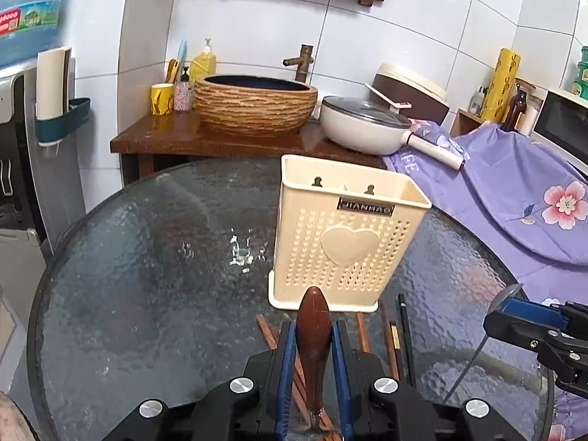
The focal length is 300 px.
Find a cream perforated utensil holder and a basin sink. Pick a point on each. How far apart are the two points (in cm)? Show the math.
Cream perforated utensil holder: pixel (346, 246), depth ≈ 28.7 cm
Basin sink: pixel (255, 102), depth ≈ 68.5 cm
Offset in the image plane ≈ 41.7 cm
Depth offset = 68.5 − 28.7 = 39.8 cm
Distance = √(offset in the image plane² + depth offset²) = √(41.7² + 39.8²) = 57.6 cm
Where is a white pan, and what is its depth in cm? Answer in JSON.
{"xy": [365, 124], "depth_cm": 74.7}
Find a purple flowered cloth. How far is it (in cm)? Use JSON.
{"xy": [525, 197], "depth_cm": 76.2}
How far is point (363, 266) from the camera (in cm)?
30.9
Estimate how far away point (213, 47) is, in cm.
89.2
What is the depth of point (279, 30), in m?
0.892
